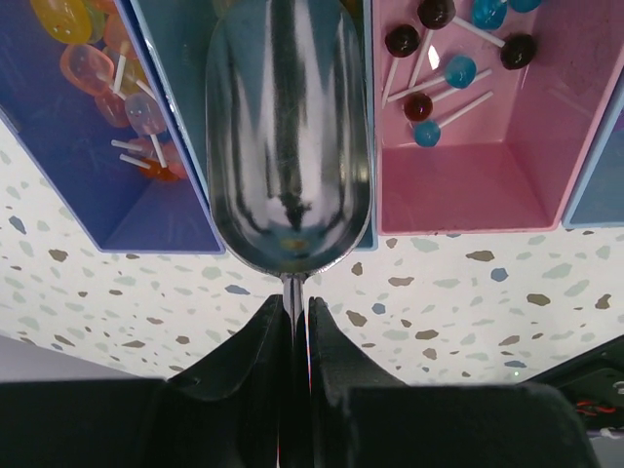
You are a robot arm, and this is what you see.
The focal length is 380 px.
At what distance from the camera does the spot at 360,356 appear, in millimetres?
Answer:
Estimated at 92 millimetres.
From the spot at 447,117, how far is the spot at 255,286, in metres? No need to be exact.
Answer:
Somewhere around 0.20 metres.
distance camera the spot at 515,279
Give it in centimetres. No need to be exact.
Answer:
28 centimetres.
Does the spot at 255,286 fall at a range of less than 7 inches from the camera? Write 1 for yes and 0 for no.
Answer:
0
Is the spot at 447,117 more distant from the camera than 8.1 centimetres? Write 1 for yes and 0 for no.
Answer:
1
